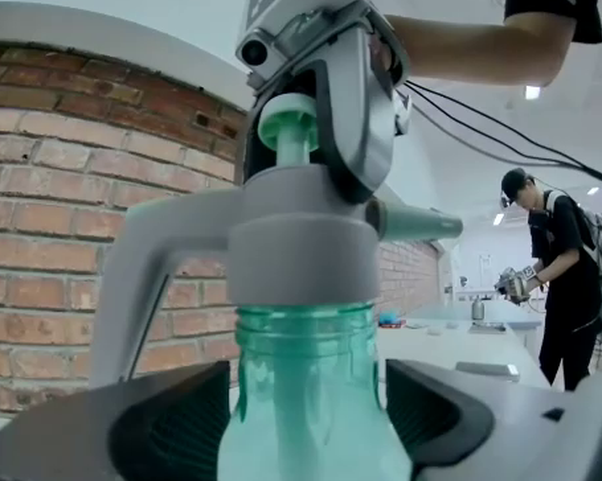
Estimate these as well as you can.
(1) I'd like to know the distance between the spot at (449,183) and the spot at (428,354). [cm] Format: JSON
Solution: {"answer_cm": 332.1}
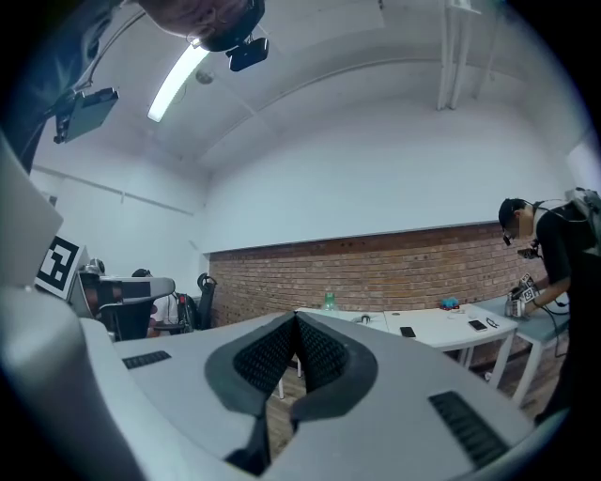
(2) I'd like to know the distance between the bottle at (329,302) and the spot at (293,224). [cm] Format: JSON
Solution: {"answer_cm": 83.0}
